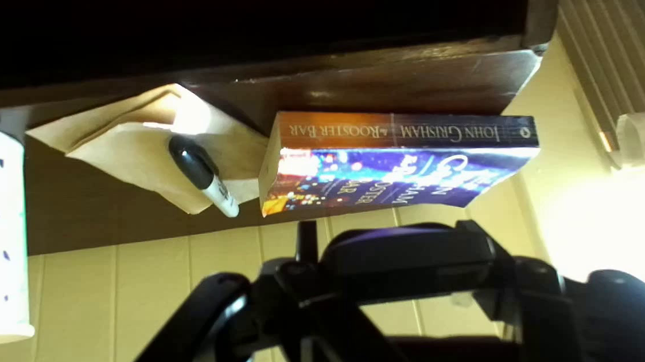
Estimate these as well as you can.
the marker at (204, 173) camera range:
11 inches
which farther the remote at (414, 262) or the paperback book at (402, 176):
the paperback book
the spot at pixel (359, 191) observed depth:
13 inches
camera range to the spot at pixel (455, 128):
12 inches
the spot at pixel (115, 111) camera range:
9 inches
